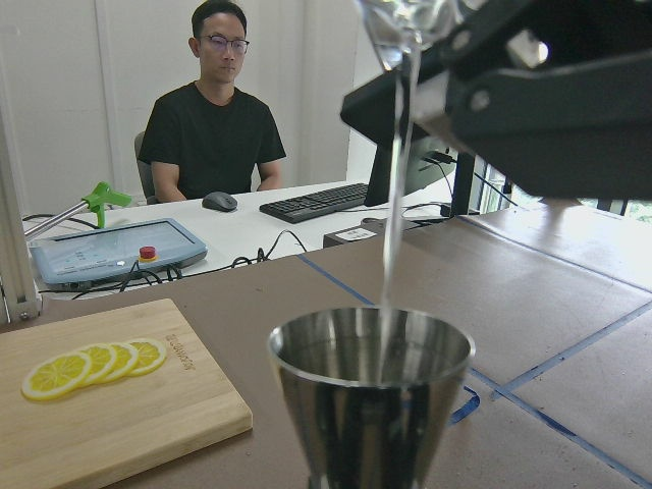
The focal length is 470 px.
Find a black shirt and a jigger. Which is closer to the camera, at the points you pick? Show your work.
Black shirt: at (216, 143), depth ≈ 169.4 cm
Jigger: at (370, 392), depth ≈ 17.9 cm
Comparison: 17.9 < 169.4
Answer: jigger
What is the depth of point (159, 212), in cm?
125.1
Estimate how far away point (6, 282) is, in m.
0.518
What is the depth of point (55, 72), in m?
2.100
